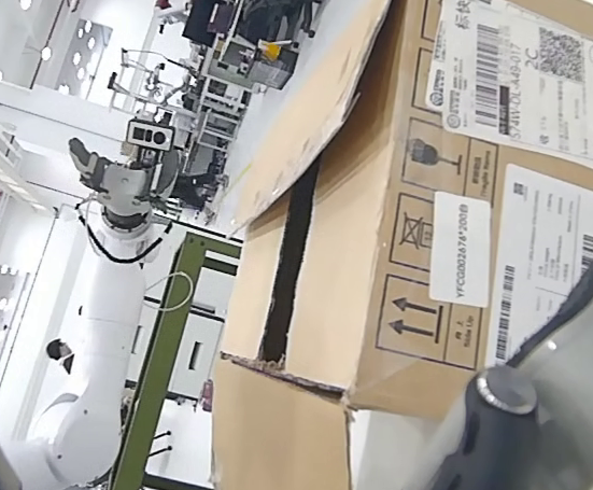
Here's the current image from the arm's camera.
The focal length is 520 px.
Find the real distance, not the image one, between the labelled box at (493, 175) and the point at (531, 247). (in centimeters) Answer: approx. 3.6 cm
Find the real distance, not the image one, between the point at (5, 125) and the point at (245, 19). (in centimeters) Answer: approx. 327.5 cm
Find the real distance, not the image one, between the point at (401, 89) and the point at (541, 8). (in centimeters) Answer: approx. 9.6 cm
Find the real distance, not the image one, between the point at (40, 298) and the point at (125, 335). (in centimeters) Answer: approx. 691.7 cm
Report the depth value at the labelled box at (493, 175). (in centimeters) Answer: approx. 23.6 cm
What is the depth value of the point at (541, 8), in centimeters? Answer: approx. 26.0 cm
